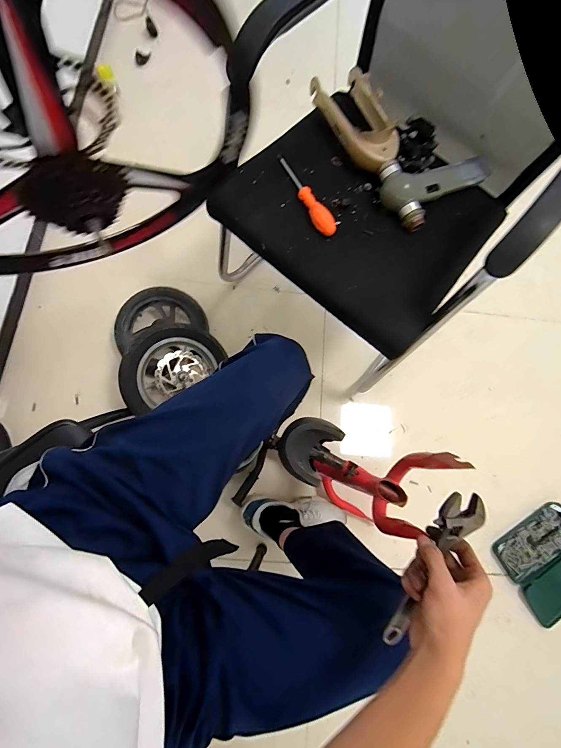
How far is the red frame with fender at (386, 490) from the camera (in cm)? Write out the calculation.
Opposite edges: (292, 423), (472, 469)
Actual size ≈ 28.4 cm
Apparent size = √((472 − 292)² + (469 − 423)²) = 186 px
Focal length ≈ 340 px
Depth = focal length × actual size / apparent size = 340 × 28.4 / 186 = 51.9 cm
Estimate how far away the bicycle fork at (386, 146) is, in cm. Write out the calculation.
Opposite edges: (314, 76), (436, 199)
Actual size ≈ 34.7 cm
Apparent size = √((436 − 314)² + (199 − 76)²) = 173 px
Depth = focal length × actual size / apparent size = 340 × 34.7 / 173 = 68.2 cm
